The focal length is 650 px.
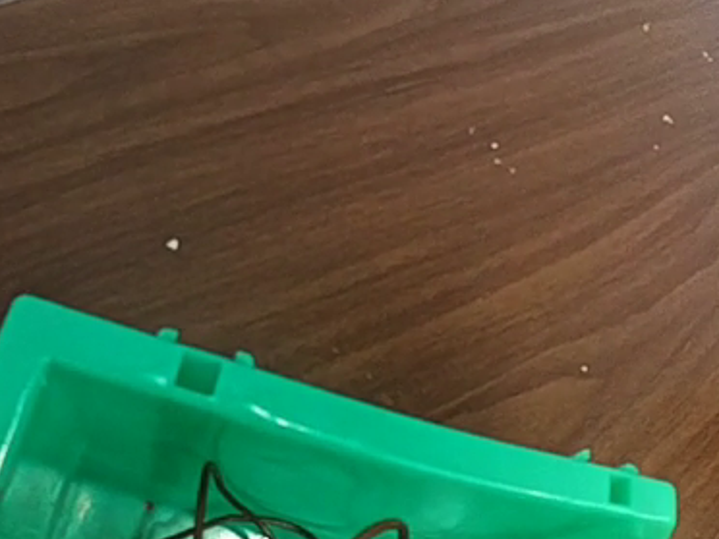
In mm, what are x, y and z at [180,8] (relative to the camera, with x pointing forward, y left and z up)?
(252, 73, 111)

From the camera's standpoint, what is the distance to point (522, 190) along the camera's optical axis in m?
0.266

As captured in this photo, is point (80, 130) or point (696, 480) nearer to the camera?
point (80, 130)

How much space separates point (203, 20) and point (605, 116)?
7.95 inches

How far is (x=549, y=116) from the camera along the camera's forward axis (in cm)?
29.6

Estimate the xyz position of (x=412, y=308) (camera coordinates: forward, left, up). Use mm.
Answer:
(221, -18, -13)

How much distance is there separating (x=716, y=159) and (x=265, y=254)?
0.906 ft

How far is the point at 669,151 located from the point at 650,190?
4.1cm

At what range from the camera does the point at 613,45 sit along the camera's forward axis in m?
0.353

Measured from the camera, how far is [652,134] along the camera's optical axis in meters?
0.323

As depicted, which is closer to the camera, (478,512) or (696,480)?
(478,512)

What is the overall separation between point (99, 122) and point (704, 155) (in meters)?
0.313

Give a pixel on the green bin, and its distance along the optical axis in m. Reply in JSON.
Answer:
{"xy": [298, 451], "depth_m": 0.113}

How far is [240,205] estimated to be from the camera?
0.712ft

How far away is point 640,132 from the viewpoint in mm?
319

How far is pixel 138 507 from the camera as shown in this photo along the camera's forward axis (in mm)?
159

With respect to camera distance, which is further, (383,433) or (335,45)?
(335,45)

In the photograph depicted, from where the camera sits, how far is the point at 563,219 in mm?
267
